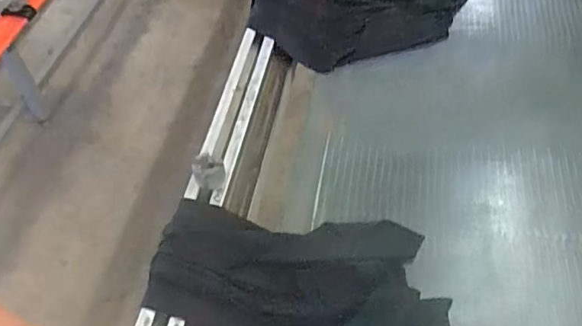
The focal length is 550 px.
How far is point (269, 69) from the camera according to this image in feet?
2.86

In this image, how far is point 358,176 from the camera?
2.481 feet

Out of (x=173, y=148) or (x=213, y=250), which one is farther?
(x=173, y=148)

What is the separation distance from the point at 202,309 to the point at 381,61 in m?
0.50

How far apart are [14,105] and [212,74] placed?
25.06 inches

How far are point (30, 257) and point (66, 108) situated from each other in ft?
1.91

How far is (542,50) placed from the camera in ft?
3.04

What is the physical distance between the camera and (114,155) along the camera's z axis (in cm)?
181.6

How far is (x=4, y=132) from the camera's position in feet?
5.92

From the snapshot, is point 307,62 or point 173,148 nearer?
point 307,62

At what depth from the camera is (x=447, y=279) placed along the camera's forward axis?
618 millimetres

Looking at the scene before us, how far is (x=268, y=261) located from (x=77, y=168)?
132.5 cm

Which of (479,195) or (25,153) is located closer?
(479,195)

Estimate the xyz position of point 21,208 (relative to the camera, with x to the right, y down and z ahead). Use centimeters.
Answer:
(-82.4, 13.9, 171.8)

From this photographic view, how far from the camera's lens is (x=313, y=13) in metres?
0.94

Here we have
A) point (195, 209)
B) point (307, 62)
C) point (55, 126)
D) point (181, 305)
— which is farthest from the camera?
point (55, 126)

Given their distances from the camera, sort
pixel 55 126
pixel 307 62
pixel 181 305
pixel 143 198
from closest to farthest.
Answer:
pixel 181 305
pixel 307 62
pixel 143 198
pixel 55 126

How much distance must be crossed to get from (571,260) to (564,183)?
122 mm

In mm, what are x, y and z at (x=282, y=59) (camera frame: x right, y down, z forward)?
(-13, -167, 887)

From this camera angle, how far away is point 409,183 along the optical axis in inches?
28.77

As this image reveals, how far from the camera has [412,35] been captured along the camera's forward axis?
0.92m

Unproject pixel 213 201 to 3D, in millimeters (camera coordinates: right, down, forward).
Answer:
(-93, 47, 672)

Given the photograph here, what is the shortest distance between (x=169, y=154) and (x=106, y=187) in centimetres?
21.8
